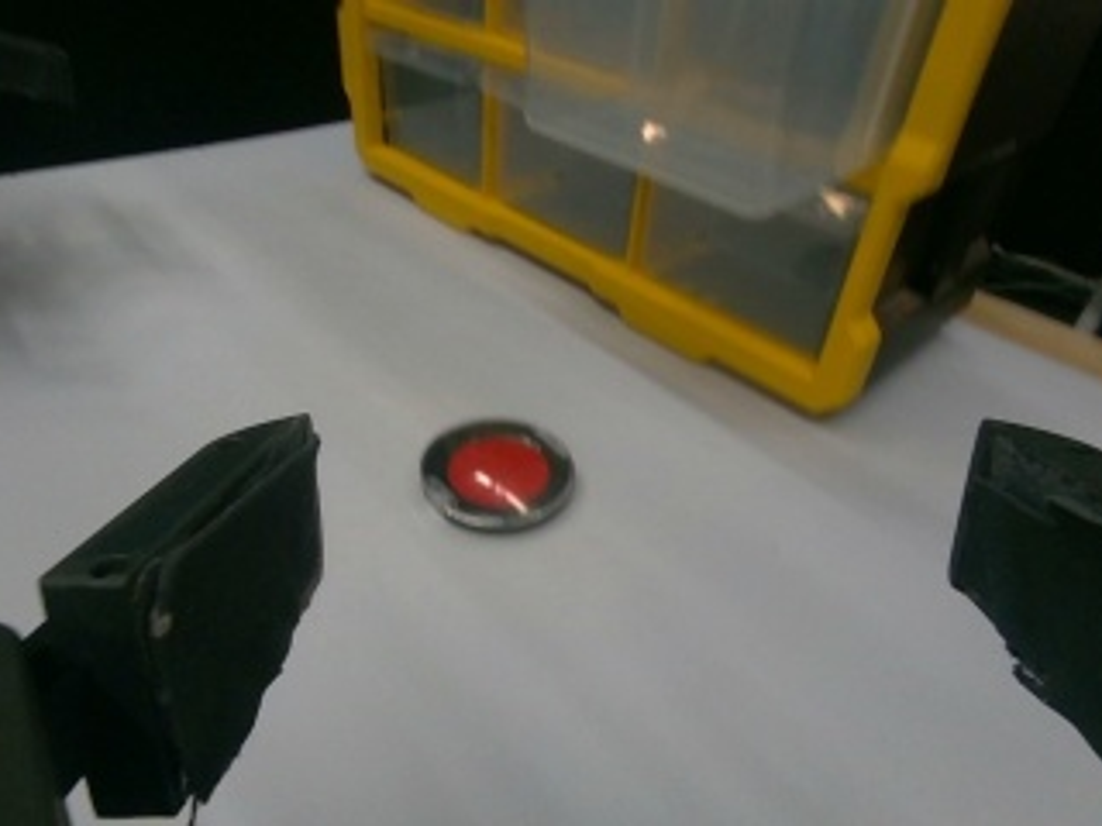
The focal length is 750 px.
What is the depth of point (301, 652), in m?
0.235
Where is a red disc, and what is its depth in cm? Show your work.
Location: (497, 473)
Opposite edges: (449, 471), (549, 471)
Size in pixels = 549 - 449 = 100 px
Actual size ≈ 3.9 cm
Distance from the camera = focal length * actual size / size in pixels = 750 * 3.9 / 100 = 29.2 cm
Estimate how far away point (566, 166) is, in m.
0.412
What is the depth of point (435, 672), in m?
0.233
